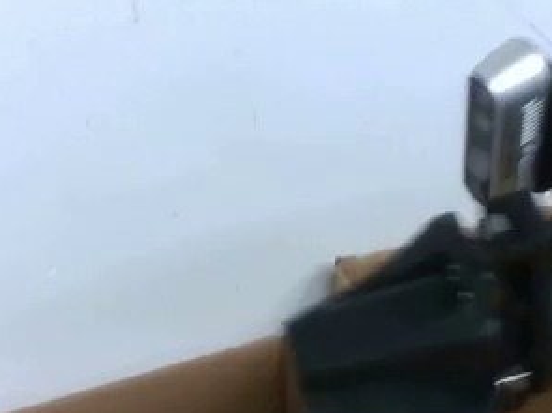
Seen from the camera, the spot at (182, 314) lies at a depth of 25.8in.
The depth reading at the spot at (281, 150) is 25.1in.
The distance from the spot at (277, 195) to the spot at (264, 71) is 3.0in.
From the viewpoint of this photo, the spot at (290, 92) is 24.6in away.
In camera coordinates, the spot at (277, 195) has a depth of 25.5in.
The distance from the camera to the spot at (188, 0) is 22.7in.
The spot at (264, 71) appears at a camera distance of 24.1in.
